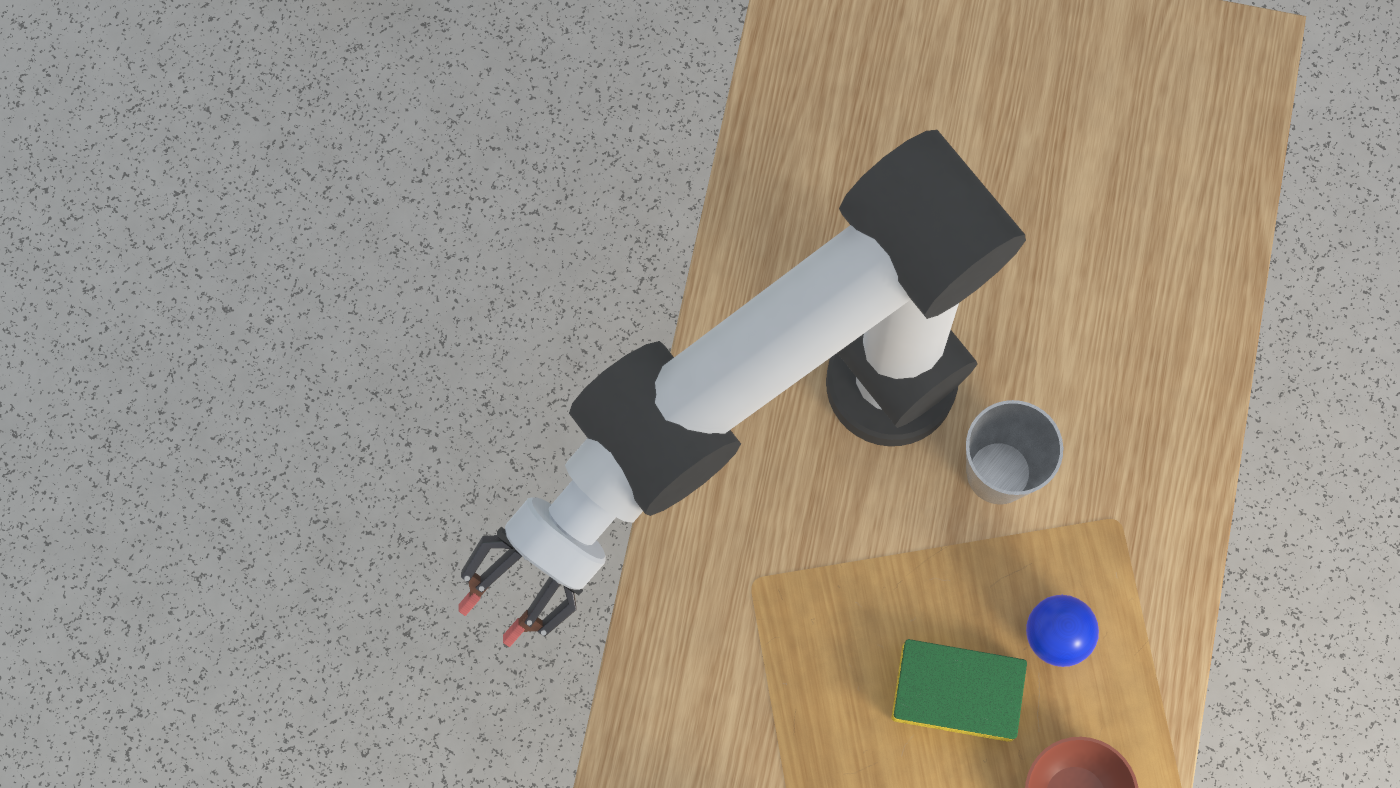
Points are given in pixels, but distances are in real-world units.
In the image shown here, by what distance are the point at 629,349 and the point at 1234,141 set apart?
89.3 cm

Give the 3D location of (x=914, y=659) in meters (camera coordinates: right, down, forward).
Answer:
(0.200, 0.247, 1.934)

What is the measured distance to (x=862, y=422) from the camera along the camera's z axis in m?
1.990

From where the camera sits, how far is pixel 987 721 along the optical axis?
75.57 inches

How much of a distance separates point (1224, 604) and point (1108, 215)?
73.5 centimetres

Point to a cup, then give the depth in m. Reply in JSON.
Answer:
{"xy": [1012, 451], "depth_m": 2.014}

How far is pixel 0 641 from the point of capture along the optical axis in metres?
2.603

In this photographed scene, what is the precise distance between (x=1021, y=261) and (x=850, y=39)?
29.2 cm

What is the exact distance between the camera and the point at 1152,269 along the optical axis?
6.777 feet

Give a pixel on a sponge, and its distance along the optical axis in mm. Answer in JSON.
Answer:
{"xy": [959, 690], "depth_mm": 1927}

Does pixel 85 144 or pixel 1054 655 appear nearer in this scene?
pixel 1054 655

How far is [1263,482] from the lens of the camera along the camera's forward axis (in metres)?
2.652

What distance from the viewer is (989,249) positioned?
151.0 centimetres

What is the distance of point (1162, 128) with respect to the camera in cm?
210.5

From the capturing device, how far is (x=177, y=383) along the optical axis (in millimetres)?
2690

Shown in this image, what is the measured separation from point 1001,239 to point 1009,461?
1.742ft

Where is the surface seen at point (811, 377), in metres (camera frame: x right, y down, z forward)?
(0.109, -0.016, 2.038)

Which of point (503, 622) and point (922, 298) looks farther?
point (503, 622)

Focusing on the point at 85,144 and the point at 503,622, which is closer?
the point at 503,622
